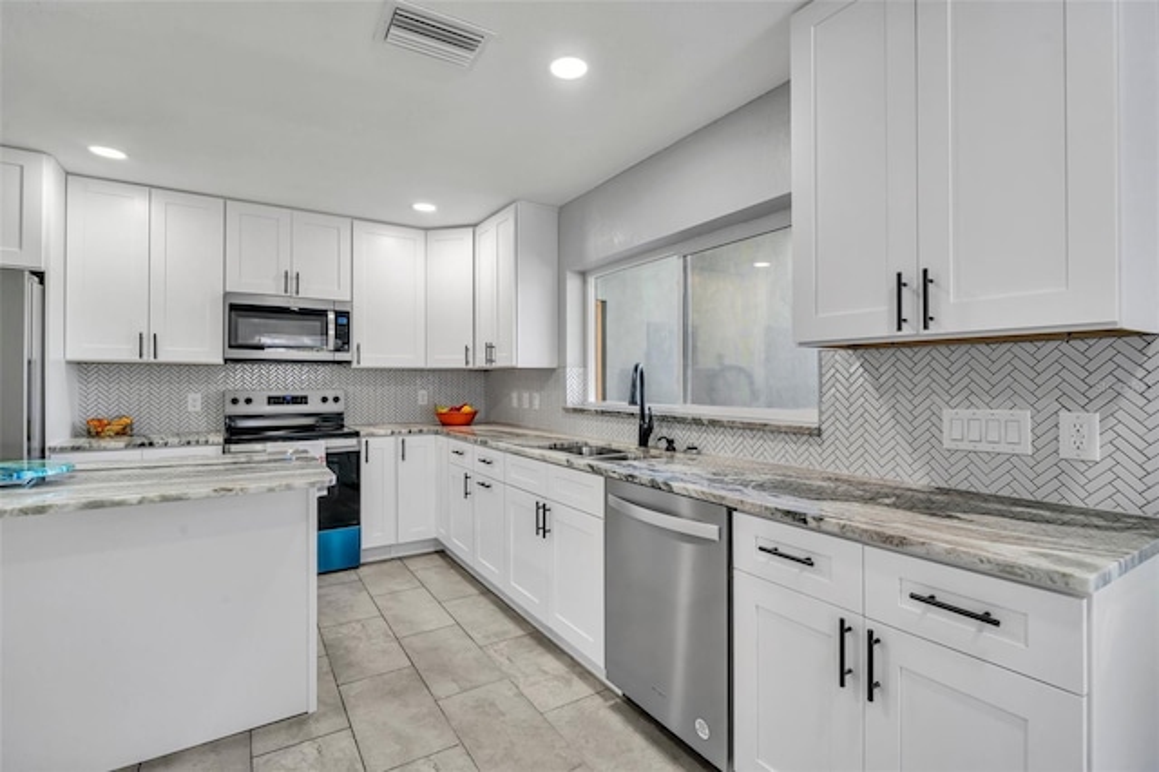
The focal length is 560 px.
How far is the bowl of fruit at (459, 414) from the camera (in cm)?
435.9
